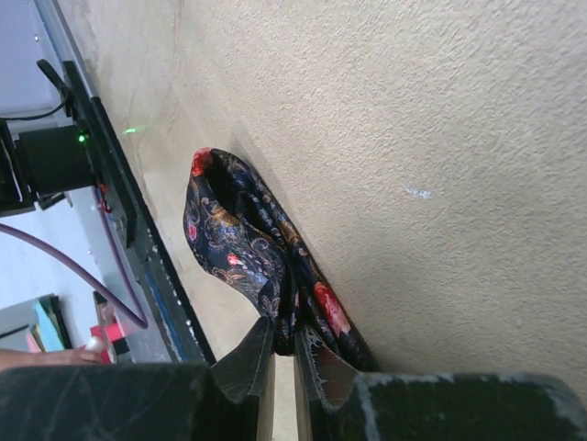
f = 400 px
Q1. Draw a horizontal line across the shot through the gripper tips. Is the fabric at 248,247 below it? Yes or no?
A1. No

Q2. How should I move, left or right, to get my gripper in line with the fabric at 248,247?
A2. left

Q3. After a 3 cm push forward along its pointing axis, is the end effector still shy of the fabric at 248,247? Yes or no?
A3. No

